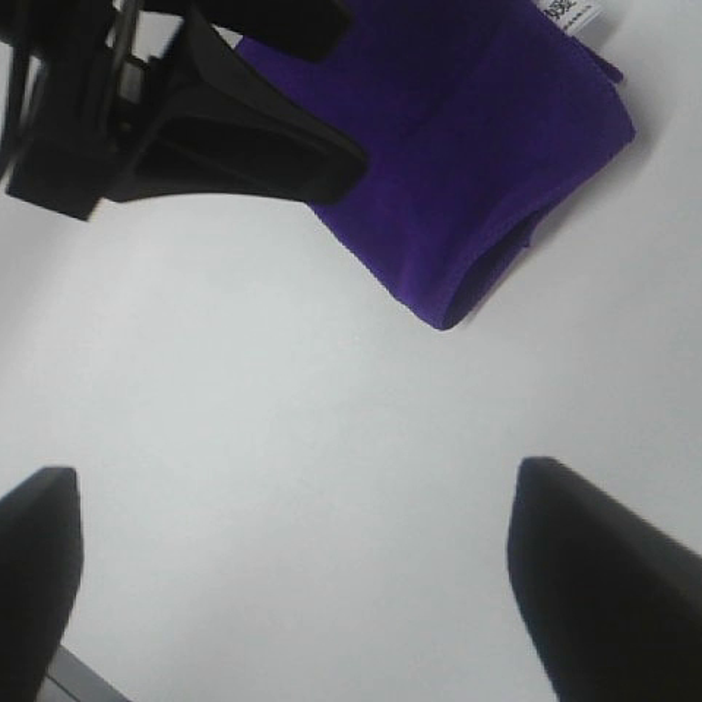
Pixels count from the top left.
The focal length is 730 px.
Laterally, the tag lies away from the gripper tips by 5.2in right.
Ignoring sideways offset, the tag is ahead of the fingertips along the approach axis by 10.2in.
